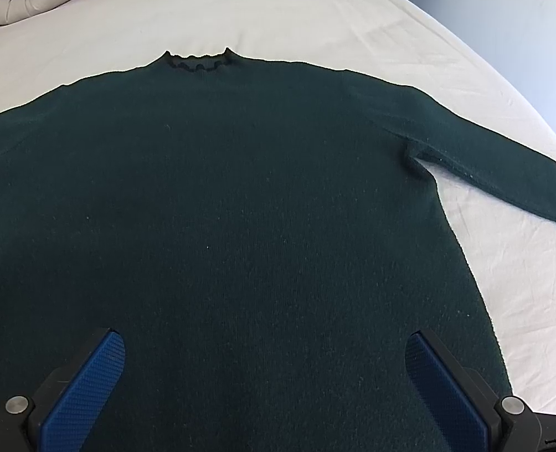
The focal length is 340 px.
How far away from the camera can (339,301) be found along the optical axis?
0.243m

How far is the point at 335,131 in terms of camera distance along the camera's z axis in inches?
14.00

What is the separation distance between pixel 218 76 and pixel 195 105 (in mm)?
75

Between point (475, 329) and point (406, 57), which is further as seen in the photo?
point (406, 57)

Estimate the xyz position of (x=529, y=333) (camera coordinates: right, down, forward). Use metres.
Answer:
(0.238, 0.096, 0.244)

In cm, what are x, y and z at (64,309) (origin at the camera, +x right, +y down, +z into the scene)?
(-16.1, 6.2, 21.5)

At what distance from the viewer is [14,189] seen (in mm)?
285

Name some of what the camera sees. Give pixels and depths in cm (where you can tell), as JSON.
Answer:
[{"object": "dark green long-sleeved sweater", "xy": [214, 209], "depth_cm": 28.2}, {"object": "white bed", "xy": [274, 5]}]

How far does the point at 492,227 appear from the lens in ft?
1.028

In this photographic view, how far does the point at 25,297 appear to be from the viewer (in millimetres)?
214

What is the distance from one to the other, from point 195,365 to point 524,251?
1.123ft

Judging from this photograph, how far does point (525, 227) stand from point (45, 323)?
0.480 m

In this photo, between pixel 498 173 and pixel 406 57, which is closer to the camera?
pixel 498 173

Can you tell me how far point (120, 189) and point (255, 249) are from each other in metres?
0.140

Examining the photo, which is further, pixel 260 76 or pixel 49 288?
pixel 260 76

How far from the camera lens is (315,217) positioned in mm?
284

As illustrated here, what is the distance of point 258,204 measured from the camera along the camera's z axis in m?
0.289

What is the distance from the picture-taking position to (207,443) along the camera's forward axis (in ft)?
0.581
